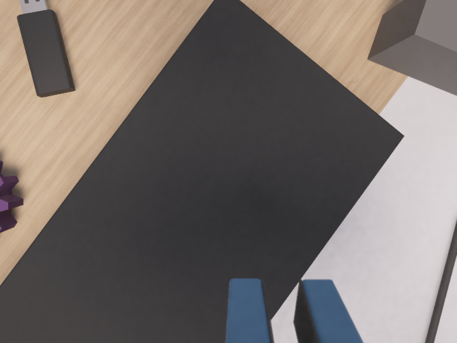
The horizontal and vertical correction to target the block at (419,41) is 8 centimeters to the right and 5 centimeters up.
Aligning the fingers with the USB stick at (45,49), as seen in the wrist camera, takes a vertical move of 4 centimeters up.
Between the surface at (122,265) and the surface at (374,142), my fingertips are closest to the surface at (122,265).
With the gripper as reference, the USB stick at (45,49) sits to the left.
